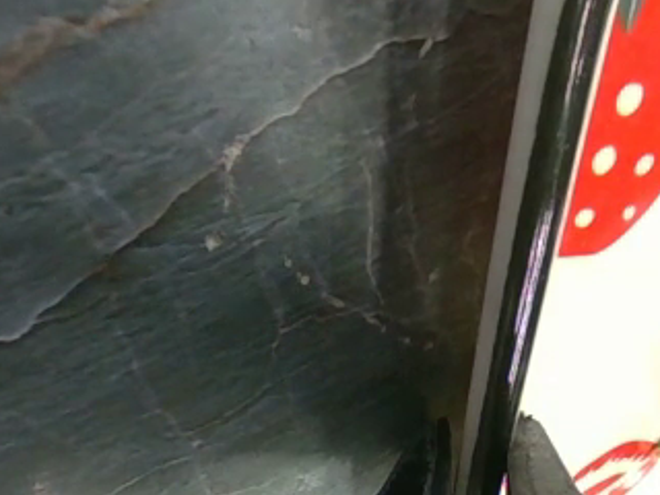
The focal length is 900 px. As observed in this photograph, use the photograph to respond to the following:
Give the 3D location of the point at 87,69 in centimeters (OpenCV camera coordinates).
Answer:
(-1.8, -1.3, 7.3)

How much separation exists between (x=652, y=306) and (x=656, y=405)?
0.170 ft

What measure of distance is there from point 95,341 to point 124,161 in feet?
0.066

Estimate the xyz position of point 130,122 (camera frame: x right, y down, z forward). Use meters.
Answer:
(-0.016, -0.010, 0.077)

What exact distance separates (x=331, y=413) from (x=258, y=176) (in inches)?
1.82

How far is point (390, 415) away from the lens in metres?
0.135

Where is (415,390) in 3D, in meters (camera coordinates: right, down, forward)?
(0.013, 0.022, 0.135)

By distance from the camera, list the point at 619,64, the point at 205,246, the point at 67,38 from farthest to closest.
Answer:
the point at 619,64
the point at 205,246
the point at 67,38

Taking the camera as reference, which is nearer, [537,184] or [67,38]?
[67,38]

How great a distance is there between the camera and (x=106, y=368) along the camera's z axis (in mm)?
94

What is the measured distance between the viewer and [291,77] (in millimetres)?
84

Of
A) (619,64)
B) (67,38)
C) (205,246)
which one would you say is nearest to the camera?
(67,38)

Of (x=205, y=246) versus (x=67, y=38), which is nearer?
(x=67, y=38)

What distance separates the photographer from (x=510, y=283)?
0.386ft

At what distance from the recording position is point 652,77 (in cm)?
11.8

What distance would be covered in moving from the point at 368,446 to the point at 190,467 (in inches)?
1.31

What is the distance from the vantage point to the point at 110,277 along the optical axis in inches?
3.40

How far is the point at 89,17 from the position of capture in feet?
0.230

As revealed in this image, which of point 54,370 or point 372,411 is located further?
point 372,411

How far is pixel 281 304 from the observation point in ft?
0.339

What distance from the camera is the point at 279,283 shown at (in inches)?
3.96

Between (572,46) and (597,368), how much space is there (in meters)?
0.088
